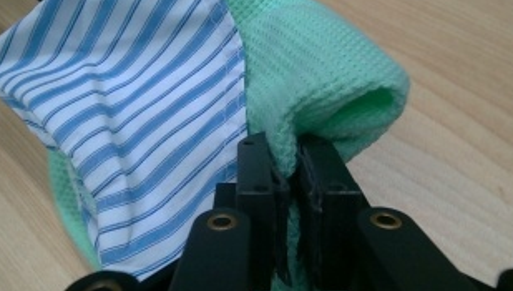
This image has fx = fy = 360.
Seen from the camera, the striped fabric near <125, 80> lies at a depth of 5.9in.
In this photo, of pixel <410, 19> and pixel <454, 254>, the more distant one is pixel <410, 19>.
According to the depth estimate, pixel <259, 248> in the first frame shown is 3.0in from the camera.
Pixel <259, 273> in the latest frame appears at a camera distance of 3.0in.
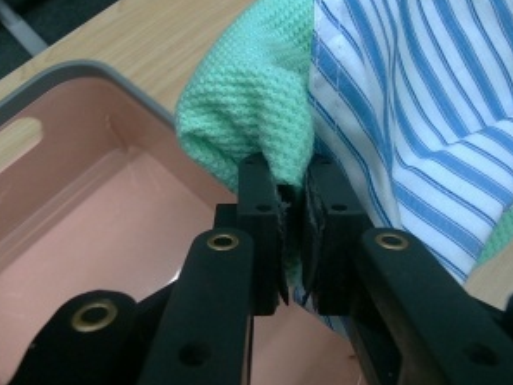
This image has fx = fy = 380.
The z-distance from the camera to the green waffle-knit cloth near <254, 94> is 3.7in.
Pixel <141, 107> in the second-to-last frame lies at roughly 5.6in from the camera.
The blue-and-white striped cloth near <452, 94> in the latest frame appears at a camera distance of 4.6in.
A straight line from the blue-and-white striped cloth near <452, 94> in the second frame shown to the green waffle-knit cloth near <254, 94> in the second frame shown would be 2.6in long.
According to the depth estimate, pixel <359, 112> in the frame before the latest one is 3.7in from the camera.
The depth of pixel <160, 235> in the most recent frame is 10.8in.
